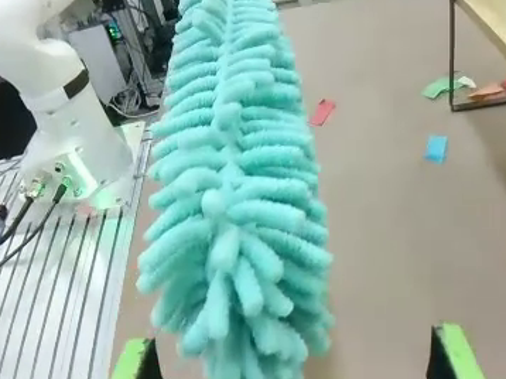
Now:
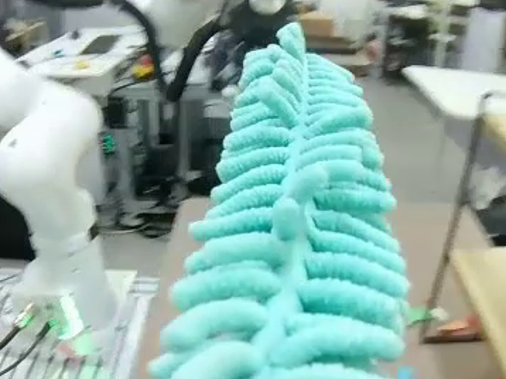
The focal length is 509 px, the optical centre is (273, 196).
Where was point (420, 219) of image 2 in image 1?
[432, 1]
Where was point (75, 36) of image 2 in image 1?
out of view
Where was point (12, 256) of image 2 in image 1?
hidden
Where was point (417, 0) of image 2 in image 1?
out of view
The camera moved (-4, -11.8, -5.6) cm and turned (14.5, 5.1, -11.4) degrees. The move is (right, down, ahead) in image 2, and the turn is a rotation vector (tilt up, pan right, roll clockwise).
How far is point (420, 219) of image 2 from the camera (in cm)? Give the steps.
Same point in image 1: (432, 1)
Lens distortion: too large to triangulate
Estimated depth: about 97.4 cm
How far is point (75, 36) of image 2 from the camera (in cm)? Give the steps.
Same point in image 1: out of view, so can't triangulate
Estimated depth: about 271.0 cm
